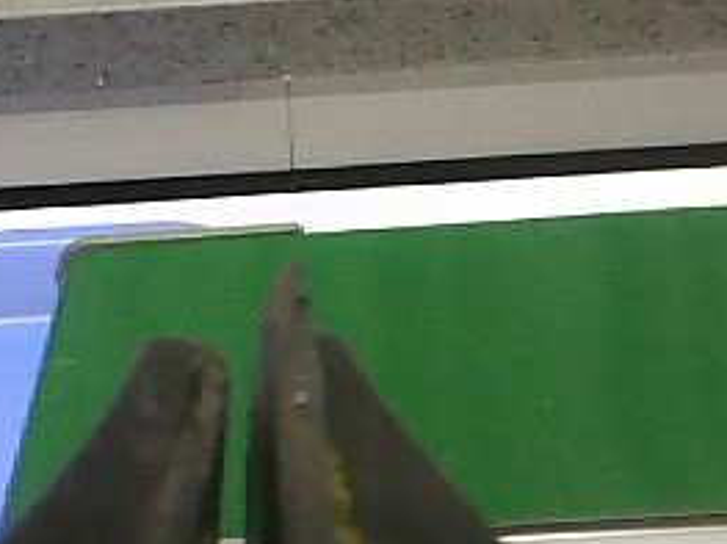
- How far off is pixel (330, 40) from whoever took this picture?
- 59.6 centimeters
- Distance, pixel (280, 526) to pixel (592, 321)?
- 30.5 centimeters
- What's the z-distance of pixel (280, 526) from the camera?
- 9.3 centimeters
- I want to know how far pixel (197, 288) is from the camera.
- 41.5 centimeters
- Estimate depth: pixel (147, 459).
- 9.5 centimeters
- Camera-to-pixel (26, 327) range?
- 52.3 centimeters
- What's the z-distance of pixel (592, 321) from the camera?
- 39.0 centimeters
